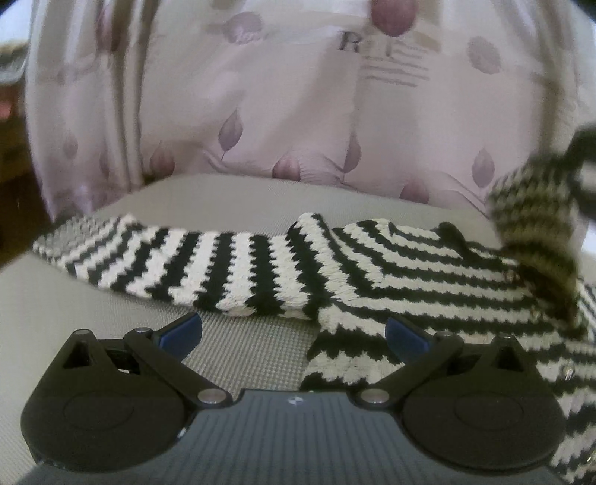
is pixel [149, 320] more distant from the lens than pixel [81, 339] yes
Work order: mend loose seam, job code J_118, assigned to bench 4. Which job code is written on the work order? J_118
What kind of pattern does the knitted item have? Striped
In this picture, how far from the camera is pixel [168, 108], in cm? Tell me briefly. 45.1 centimeters.
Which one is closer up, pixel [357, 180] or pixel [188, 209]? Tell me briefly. That would be pixel [188, 209].
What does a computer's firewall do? It filters network traffic
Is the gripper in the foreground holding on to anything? No, there is nothing gripped between its open fingers.
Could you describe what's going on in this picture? A black and off-white knitted item is spread out on a pale surface, with part of it raised at the right beside a blurry dark shape. Behind it hangs a pale curtain printed with leaf-like shapes and some lettering. A dark gripper with blue parts reaches in from the bottom.
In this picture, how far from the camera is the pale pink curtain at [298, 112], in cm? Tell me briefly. I'd say 45.9 centimeters.
